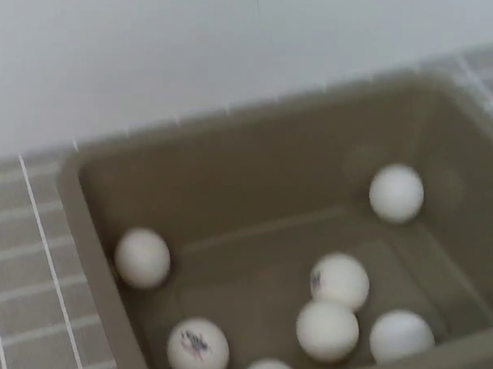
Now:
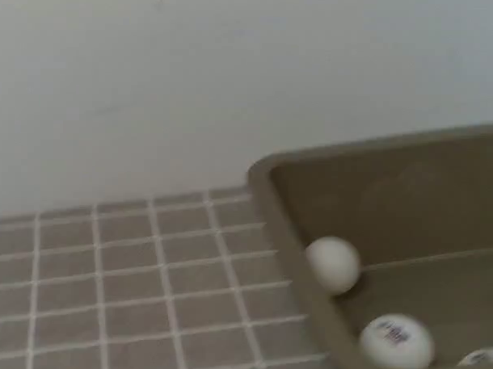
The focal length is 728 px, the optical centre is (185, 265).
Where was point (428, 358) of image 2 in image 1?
[224, 364]
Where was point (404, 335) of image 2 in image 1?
[204, 343]
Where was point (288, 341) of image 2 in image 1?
[106, 342]
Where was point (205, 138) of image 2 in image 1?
[13, 111]
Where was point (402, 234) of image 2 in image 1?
[207, 218]
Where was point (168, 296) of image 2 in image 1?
out of view
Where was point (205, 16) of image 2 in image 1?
out of view
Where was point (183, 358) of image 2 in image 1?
out of view
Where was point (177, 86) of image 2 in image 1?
out of view
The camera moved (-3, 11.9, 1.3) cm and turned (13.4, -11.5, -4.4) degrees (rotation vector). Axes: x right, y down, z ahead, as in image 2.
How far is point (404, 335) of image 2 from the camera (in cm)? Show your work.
Same point in image 1: (204, 343)
Lens distortion: small
Without the rotation = (204, 343) rotated by (-13.4, 11.5, 4.4) degrees = (345, 535)
Disparity in y = 535 - 335 = 200 px
Pixels from centre = 535 - 265 = 270 px
Depth = (focal length × move down - pixels from centre × move ahead) / disparity = (728 × 11.9 - 270 × 1.3) / 200 = (8663.2 - 351) / 200 = 8312.2 / 200 = 41.6 cm
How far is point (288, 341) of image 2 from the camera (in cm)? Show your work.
Same point in image 1: (106, 342)
Lens distortion: small
Without the rotation = (106, 342) rotated by (-13.4, 11.5, 4.4) degrees = (240, 521)
Disparity in y = 521 - 341 = 180 px
Pixels from centre = 521 - 265 = 256 px
Depth = (focal length × move down - pixels from centre × move ahead) / disparity = (728 × 11.9 - 256 × 1.3) / 180 = (8663.2 - 332.8) / 180 = 8330.4 / 180 = 46.3 cm
